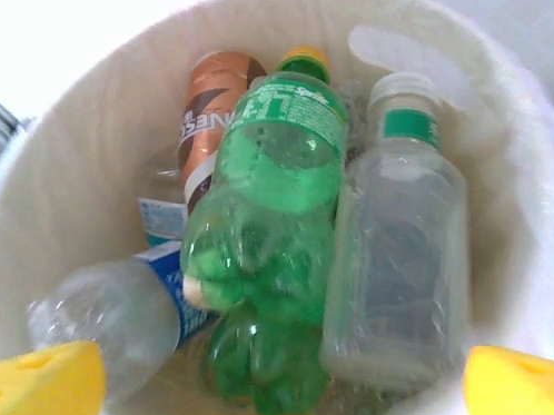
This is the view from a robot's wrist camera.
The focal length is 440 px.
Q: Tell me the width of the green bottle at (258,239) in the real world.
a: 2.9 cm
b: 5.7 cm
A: b
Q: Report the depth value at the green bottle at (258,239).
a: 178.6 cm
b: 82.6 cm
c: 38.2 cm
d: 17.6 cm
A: d
